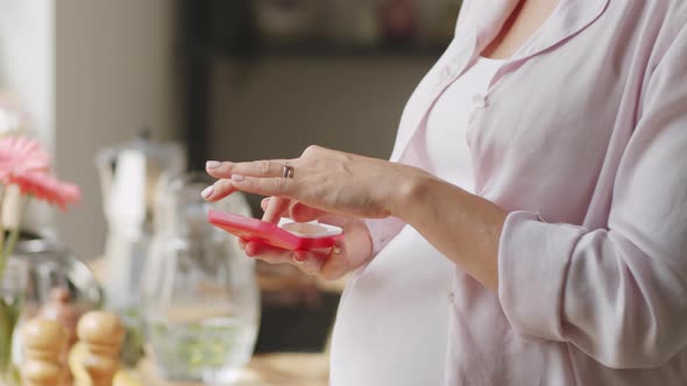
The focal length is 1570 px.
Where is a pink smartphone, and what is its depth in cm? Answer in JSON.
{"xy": [277, 233], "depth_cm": 121.7}
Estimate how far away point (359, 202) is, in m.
1.132
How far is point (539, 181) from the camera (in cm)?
116.9
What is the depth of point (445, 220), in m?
1.123
